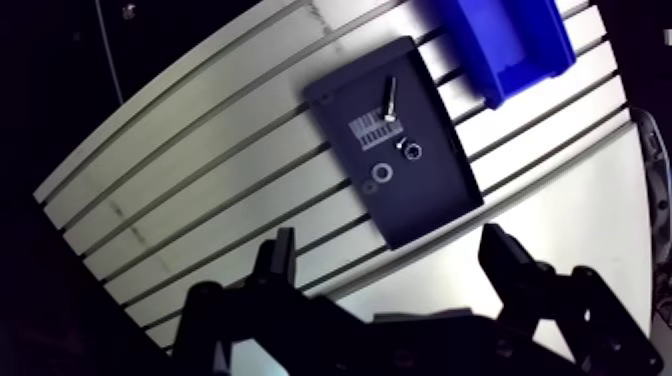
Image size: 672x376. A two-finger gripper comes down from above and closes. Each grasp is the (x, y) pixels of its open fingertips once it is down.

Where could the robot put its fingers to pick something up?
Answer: [[373, 105], [405, 108]]

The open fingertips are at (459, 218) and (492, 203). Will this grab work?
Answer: No

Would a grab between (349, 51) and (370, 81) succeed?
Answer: Yes

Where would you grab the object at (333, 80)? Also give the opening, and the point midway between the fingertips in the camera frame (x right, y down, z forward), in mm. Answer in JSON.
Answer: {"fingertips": [[421, 113], [457, 98]], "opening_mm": 45, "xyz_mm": [129, -94, 397]}

